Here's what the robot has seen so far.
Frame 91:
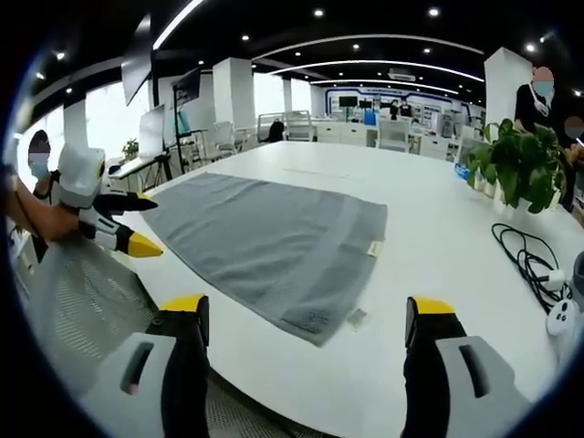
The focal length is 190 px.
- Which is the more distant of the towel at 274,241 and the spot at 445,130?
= spot at 445,130
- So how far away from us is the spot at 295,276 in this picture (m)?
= 0.26
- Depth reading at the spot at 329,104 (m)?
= 6.27
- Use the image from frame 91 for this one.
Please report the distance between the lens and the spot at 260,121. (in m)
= 3.00
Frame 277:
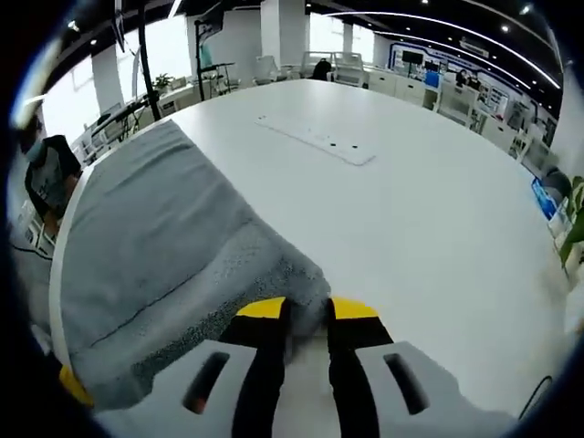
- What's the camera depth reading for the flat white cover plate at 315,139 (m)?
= 0.30
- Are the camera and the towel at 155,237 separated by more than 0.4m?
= No.
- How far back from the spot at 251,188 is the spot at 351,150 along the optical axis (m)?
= 0.06
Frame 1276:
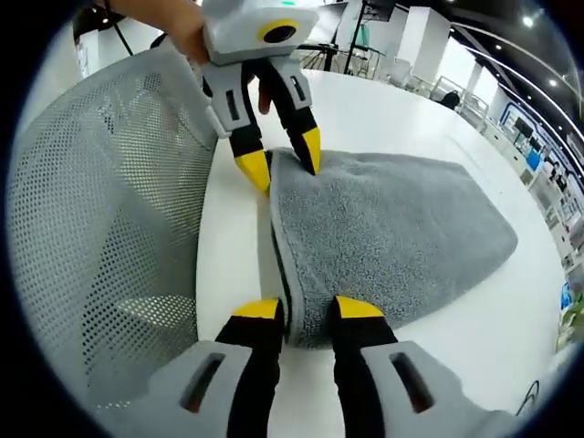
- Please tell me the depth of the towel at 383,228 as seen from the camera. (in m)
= 0.16
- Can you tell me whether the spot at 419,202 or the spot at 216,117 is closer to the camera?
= spot at 216,117
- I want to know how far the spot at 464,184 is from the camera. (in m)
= 0.22
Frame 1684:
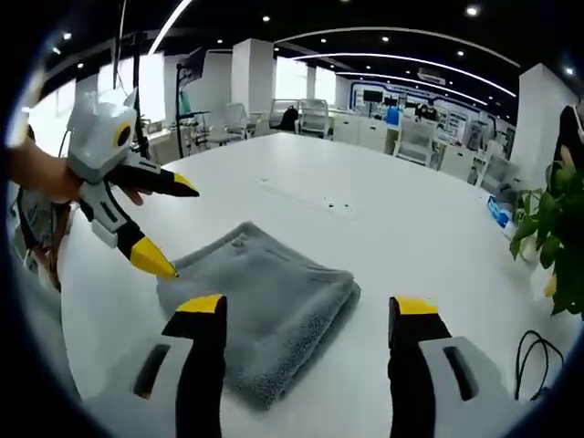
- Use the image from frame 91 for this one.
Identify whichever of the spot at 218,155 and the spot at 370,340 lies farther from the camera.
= spot at 218,155
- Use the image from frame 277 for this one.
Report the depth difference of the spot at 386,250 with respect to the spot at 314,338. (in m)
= 0.05
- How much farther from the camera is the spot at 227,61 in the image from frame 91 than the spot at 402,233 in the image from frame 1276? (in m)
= 3.05
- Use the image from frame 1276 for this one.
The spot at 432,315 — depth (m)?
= 0.12
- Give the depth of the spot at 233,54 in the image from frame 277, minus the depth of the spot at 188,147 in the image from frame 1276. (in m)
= 2.98
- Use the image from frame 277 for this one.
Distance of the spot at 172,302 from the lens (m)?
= 0.11
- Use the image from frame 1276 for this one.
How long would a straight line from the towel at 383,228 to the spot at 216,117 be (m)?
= 0.17
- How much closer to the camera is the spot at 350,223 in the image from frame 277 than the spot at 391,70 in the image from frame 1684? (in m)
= 4.57
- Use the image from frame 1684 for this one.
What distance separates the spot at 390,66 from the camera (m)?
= 4.45
